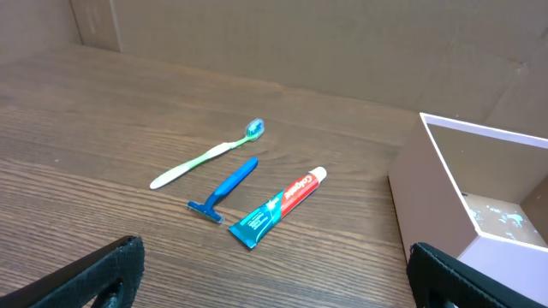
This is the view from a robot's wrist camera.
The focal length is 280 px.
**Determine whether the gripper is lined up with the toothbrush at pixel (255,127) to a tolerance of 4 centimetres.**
no

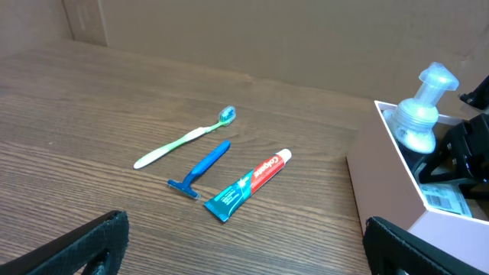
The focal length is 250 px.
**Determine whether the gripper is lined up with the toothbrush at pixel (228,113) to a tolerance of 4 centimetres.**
no

